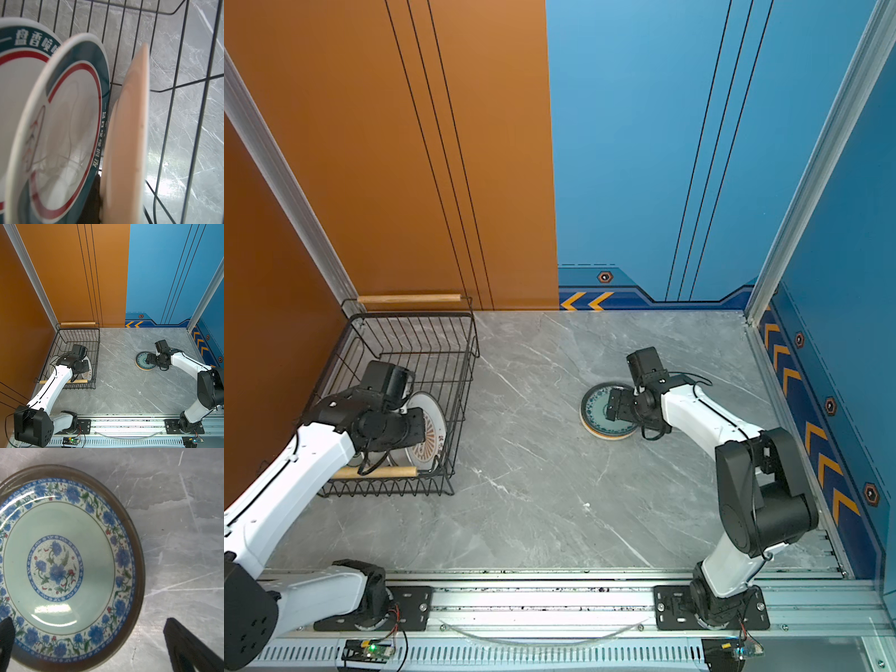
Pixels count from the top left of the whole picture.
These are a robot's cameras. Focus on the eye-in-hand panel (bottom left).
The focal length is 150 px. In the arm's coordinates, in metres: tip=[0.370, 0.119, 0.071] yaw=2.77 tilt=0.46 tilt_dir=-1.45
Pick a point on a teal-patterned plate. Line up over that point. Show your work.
Teal-patterned plate: pixel (59, 559)
Where the gripper would land: (96, 606)
Gap right in the image ≈ -0.034 m
Gap up in the image ≈ 0.034 m
Image right, in the arm's axes = (cos(yaw), sin(yaw)) = (cos(2.77), sin(2.77)) = (-0.932, 0.363)
Image up, in the arm's axes = (-sin(yaw), cos(yaw)) = (-0.363, -0.932)
Move = gap right × image right + gap up × image up = -0.034 × (-0.932, 0.363) + 0.034 × (-0.363, -0.932) = (0.019, -0.044) m
Goal = tip + move = (0.370, 0.119) + (0.019, -0.044) = (0.389, 0.075) m
Length of the move = √(0.019² + (-0.044)²) = 0.048 m
Lined up already (within 0.02 m)? 0.048 ≥ 0.02, so no
